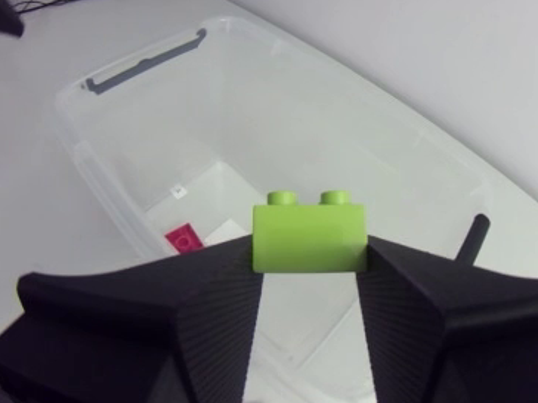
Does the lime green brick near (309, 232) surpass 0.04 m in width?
no
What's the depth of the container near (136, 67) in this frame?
24.2 cm
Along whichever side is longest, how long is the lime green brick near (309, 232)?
3.0 cm
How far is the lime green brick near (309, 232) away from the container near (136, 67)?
23.1 cm
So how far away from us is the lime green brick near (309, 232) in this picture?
8.7 cm
